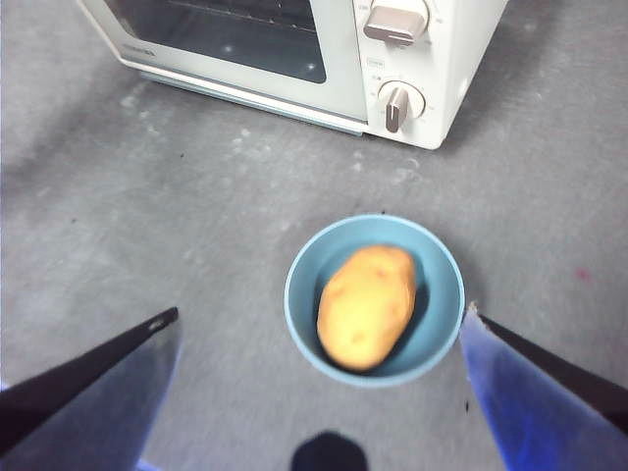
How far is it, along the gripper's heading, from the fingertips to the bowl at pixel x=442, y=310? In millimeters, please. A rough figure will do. 158
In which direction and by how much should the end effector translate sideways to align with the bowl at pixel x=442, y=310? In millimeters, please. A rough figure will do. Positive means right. 86
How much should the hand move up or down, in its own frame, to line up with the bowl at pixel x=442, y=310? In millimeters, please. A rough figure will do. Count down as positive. 92
